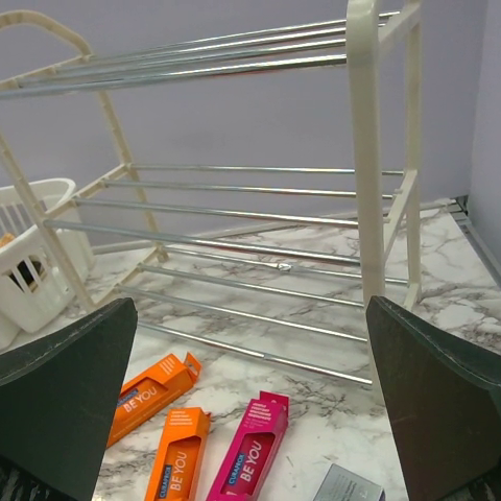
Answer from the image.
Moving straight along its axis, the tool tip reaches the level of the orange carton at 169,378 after 4.7 inches.
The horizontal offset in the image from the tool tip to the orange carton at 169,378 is 4.3 inches to the left.
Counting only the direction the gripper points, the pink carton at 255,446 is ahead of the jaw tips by 1.3 inches.
